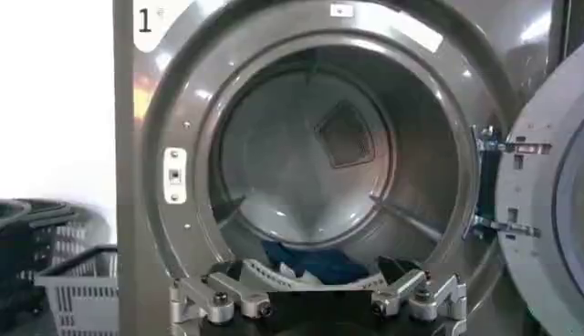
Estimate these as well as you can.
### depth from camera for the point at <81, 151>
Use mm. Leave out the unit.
403

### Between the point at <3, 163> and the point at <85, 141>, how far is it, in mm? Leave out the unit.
105

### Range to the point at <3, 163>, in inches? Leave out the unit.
15.4

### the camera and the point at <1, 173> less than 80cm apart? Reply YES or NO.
YES

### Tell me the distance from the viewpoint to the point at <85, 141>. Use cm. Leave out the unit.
40.2

